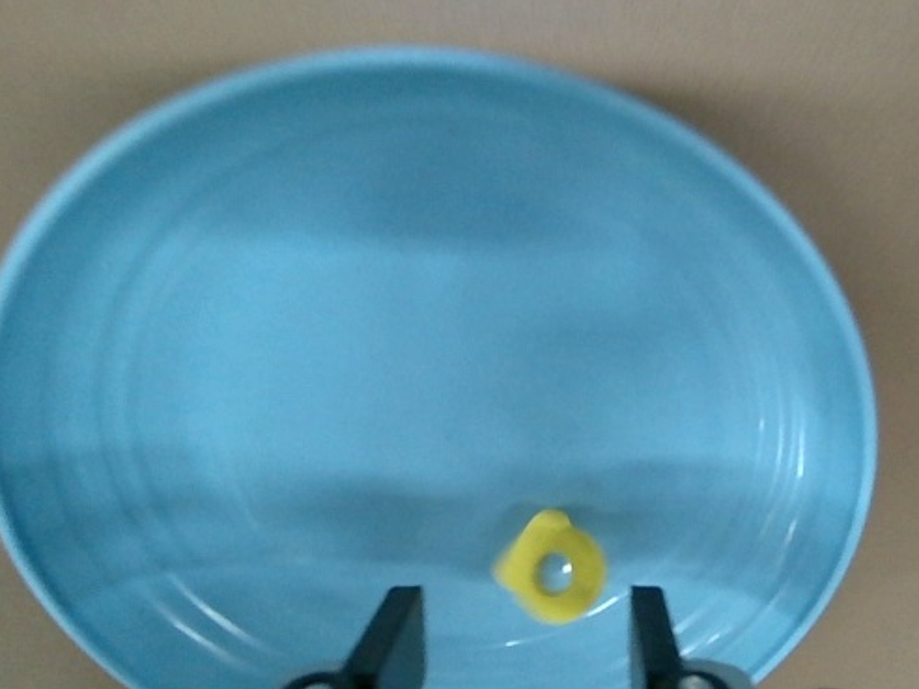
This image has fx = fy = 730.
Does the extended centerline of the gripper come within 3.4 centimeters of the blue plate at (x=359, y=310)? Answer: nope
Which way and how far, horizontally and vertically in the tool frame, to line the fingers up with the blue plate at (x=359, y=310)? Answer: left 3.8 centimeters, up 7.1 centimeters
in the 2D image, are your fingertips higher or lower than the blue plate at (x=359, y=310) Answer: lower
